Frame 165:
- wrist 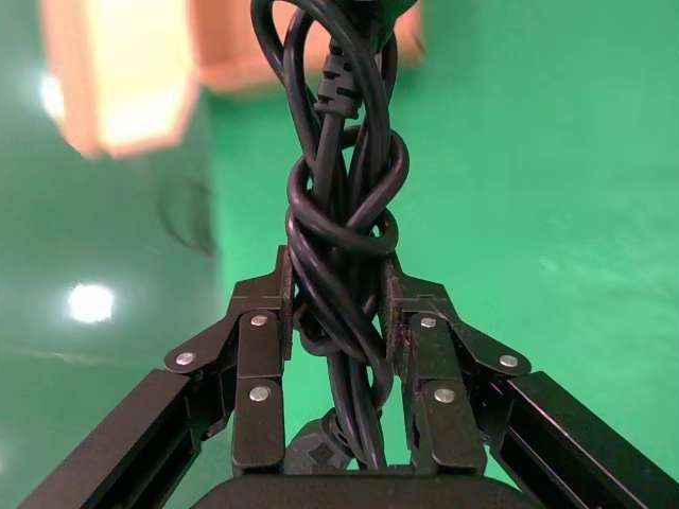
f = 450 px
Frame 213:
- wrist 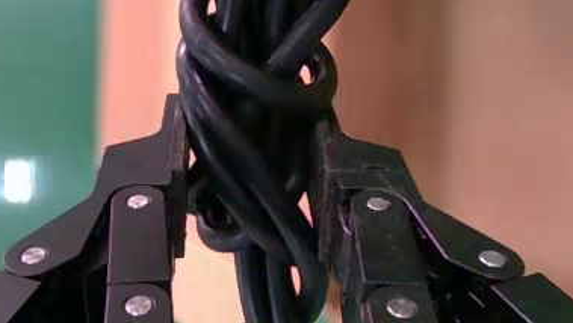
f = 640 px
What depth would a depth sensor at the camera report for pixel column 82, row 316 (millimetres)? 111
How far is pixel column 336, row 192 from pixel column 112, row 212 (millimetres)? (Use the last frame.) 45
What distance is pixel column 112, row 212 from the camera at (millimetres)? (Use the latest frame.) 111
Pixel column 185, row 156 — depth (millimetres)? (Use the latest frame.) 136
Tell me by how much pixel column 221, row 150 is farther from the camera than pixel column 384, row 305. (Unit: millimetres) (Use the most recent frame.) 43
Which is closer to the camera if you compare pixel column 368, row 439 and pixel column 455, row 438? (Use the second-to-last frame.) pixel column 455, row 438
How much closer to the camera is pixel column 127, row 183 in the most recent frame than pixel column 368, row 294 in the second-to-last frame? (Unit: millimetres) 32
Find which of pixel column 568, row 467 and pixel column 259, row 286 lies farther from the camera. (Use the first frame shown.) pixel column 259, row 286
